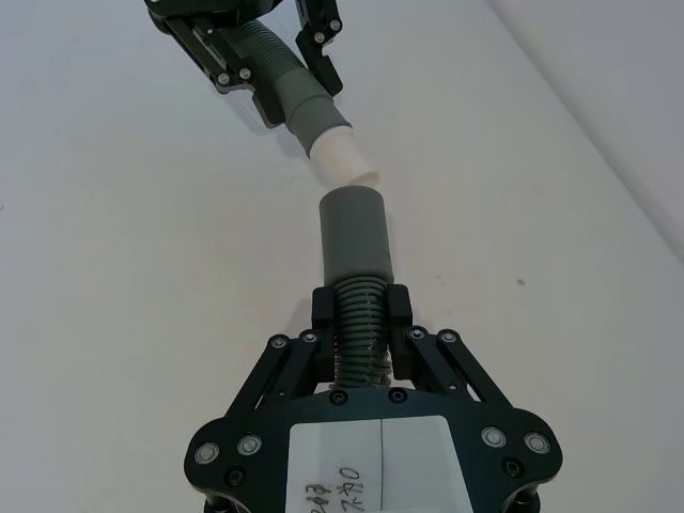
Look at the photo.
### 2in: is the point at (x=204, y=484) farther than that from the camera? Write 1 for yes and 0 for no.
1

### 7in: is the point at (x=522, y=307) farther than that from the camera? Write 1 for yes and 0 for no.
1

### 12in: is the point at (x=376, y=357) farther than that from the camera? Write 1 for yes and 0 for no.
0

